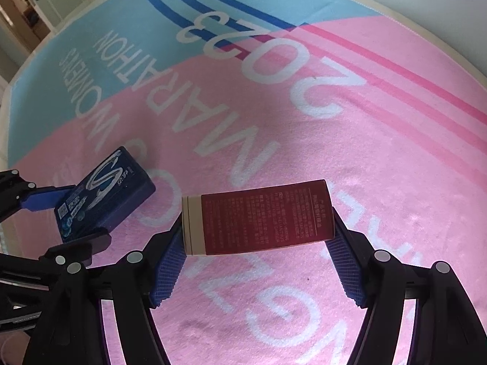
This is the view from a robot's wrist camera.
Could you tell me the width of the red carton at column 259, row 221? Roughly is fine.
Approx. 3 cm
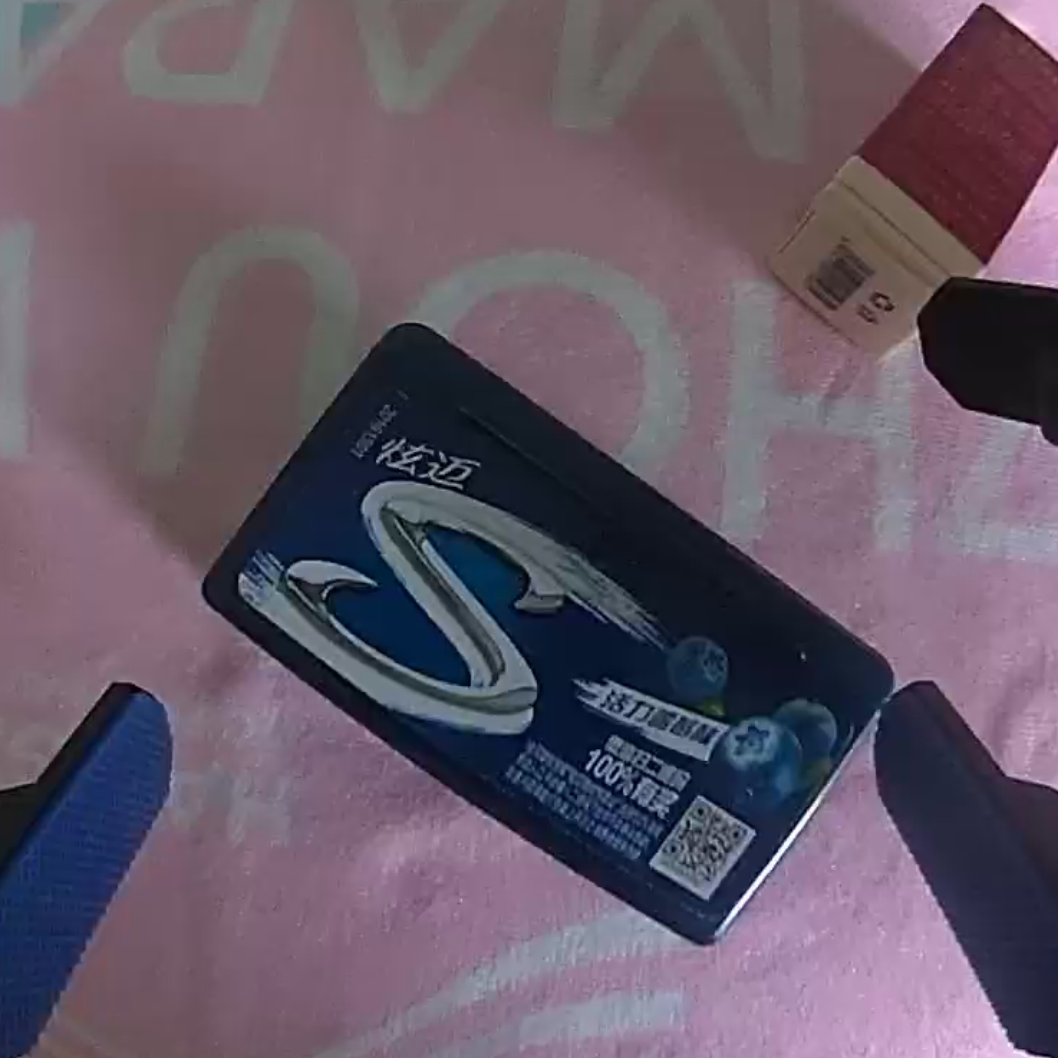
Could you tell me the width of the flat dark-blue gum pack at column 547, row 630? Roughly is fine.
Approx. 5 cm
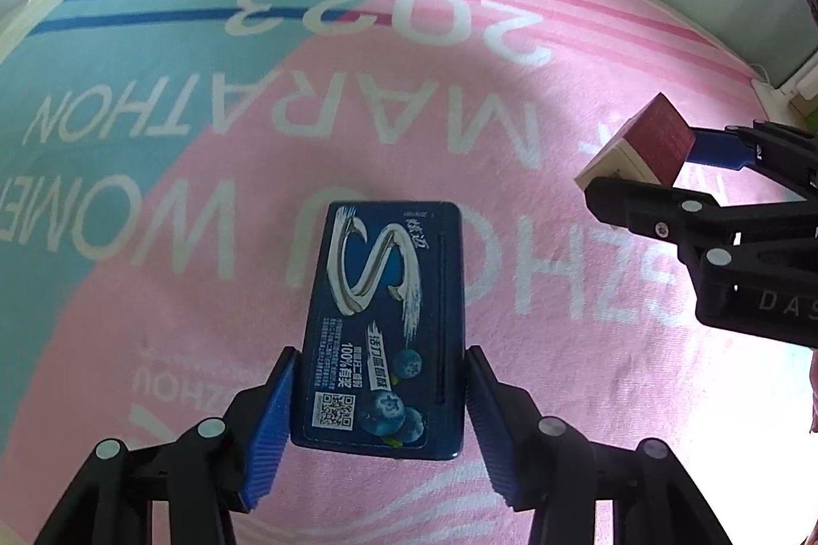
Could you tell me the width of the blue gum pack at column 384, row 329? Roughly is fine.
Approx. 5 cm
